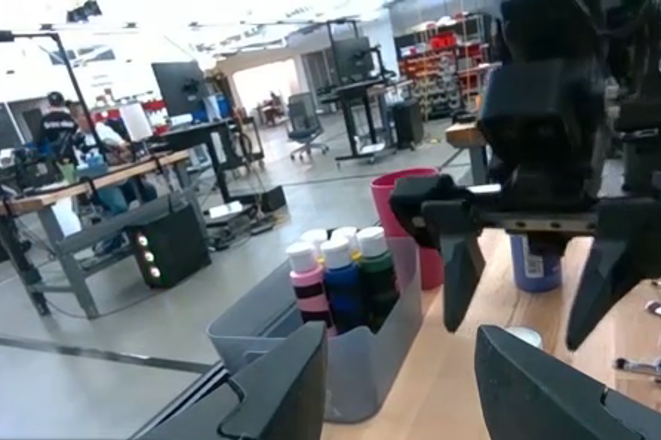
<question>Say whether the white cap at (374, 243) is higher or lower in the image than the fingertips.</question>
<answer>In the image, the white cap at (374, 243) appears higher than the fingertips.</answer>
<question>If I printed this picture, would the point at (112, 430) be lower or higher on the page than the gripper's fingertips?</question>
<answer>The point at (112, 430) is lower in the picture.</answer>
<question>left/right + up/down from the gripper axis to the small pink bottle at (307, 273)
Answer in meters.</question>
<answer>The gripper should go 0.063 meters to the left and 0.103 meters down.</answer>
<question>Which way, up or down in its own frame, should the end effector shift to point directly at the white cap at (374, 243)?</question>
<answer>To aim directly at the white cap at (374, 243), the end effector must shift, in its own frame, down.</answer>
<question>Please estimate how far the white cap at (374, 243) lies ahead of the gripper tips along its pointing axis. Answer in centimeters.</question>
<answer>Approximately 30.9 centimeters.</answer>
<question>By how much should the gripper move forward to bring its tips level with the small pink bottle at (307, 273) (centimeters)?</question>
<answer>Still 33.4 centimeters.</answer>
